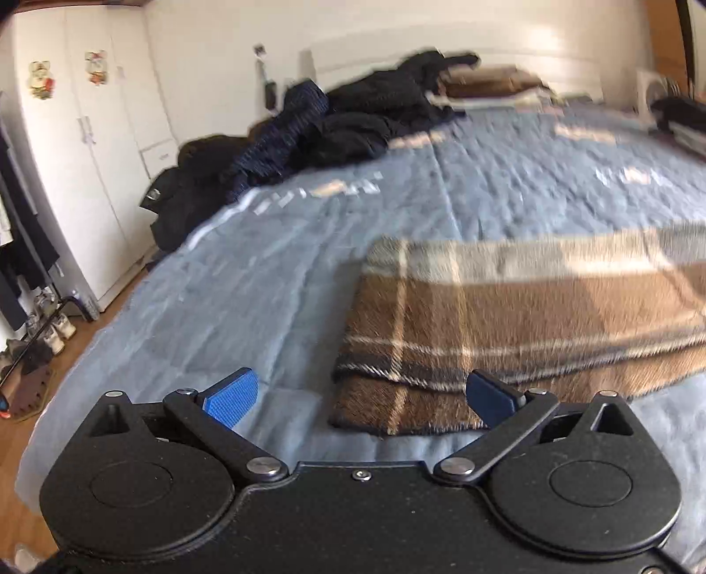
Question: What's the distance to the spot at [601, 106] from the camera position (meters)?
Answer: Somewhere near 1.271 meters.

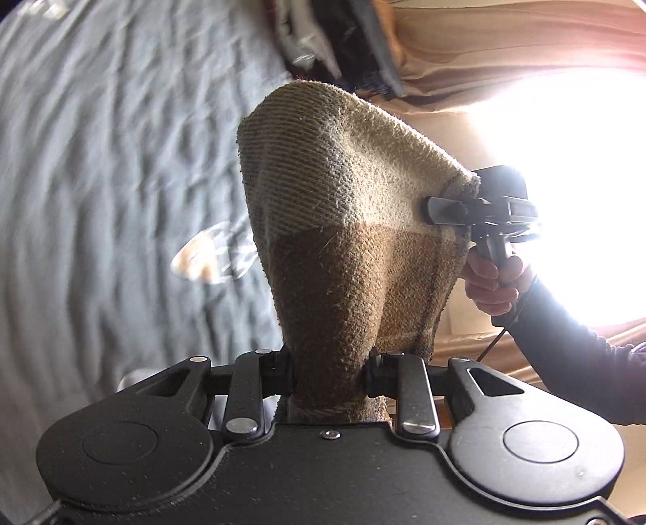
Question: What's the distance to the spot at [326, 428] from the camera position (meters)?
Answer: Somewhere near 0.064 meters.

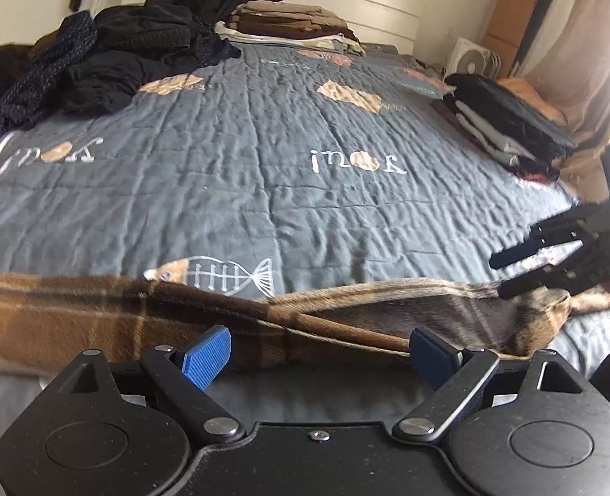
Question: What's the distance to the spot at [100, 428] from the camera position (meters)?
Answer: Somewhere near 0.053 meters.

